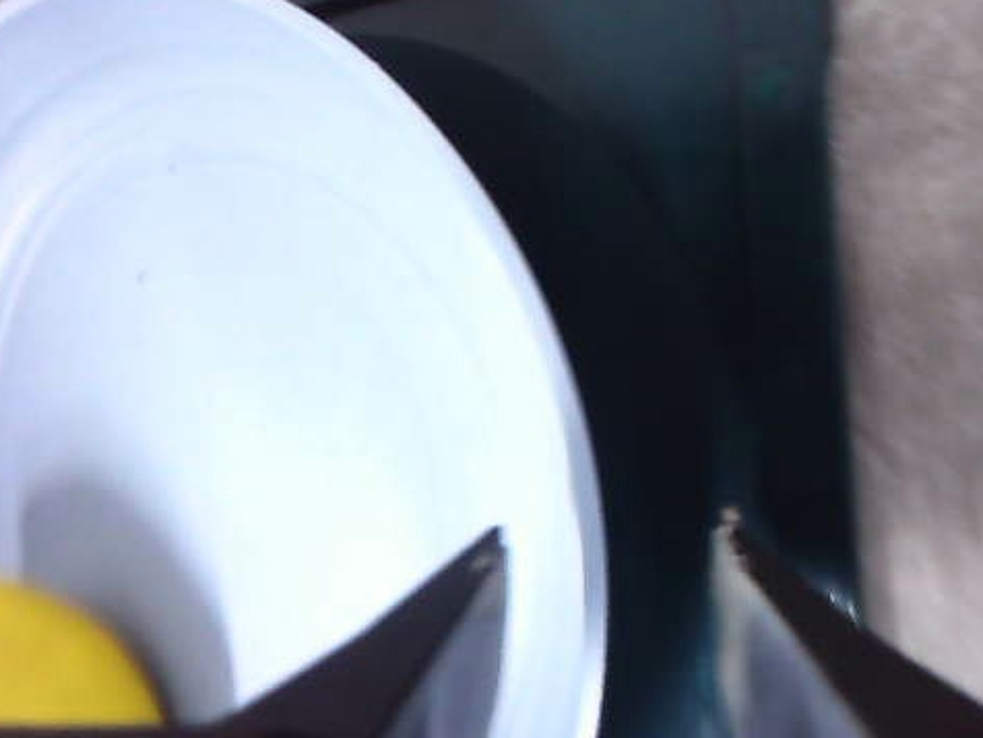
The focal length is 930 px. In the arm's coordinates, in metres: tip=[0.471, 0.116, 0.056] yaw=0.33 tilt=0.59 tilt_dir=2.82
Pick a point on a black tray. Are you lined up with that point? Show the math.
Black tray: pixel (612, 42)
Going straight down, the gripper lands at: (710, 550)
Error right in the image ≈ -0.015 m
Error up in the image ≈ 0.081 m
Image right, in the arm's axes = (cos(yaw), sin(yaw)) = (cos(0.33), sin(0.33)) = (0.946, 0.324)
Image up, in the arm's axes = (-sin(yaw), cos(yaw)) = (-0.324, 0.946)
Move = error right × image right + error up × image up = -0.015 × (0.946, 0.324) + 0.081 × (-0.324, 0.946) = (-0.040, 0.072) m
Goal = tip + move = (0.471, 0.116) + (-0.040, 0.072) = (0.431, 0.188) m
Length of the move = √((-0.040)² + 0.072²) = 0.082 m
Lined up (within 0.02 m)? 0.082 ≥ 0.02, so no
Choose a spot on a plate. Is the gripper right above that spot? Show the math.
Plate: pixel (255, 369)
Going straight down, the gripper lands at: (710, 550)
Error right in the image ≈ -0.092 m
Error up in the image ≈ 0.027 m
Image right, in the arm's axes = (cos(yaw), sin(yaw)) = (cos(0.33), sin(0.33)) = (0.946, 0.324)
Image up, in the arm's axes = (-sin(yaw), cos(yaw)) = (-0.324, 0.946)
Move = error right × image right + error up × image up = -0.092 × (0.946, 0.324) + 0.027 × (-0.324, 0.946) = (-0.096, -0.004) m
Goal = tip + move = (0.471, 0.116) + (-0.096, -0.004) = (0.375, 0.112) m
Length of the move = √((-0.096)² + (-0.004)²) = 0.096 m
Lined up (within 0.02 m)? 0.096 ≥ 0.02, so no
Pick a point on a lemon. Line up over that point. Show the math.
Lemon: pixel (25, 658)
Going straight down, the gripper lands at: (710, 550)
Error right in the image ≈ -0.124 m
Error up in the image ≈ -0.028 m
Image right, in the arm's axes = (cos(yaw), sin(yaw)) = (cos(0.33), sin(0.33)) = (0.946, 0.324)
Image up, in the arm's axes = (-sin(yaw), cos(yaw)) = (-0.324, 0.946)
Move = error right × image right + error up × image up = -0.124 × (0.946, 0.324) + (-0.028) × (-0.324, 0.946) = (-0.108, -0.067) m
Goal = tip + move = (0.471, 0.116) + (-0.108, -0.067) = (0.363, 0.049) m
Length of the move = √((-0.108)² + (-0.067)²) = 0.127 m
Lined up before the move (within 0.02 m)? 0.127 ≥ 0.02, so no
